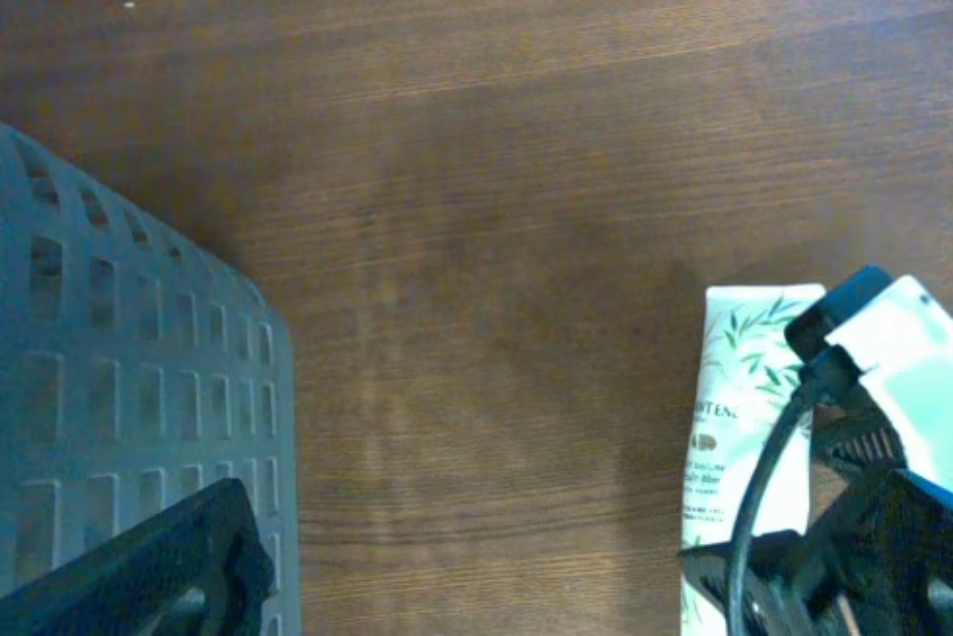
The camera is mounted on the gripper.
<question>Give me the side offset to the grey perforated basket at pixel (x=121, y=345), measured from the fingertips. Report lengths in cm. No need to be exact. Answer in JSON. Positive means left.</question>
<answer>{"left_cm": 16}</answer>
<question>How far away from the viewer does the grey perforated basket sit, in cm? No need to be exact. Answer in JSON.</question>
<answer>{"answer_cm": 22}</answer>
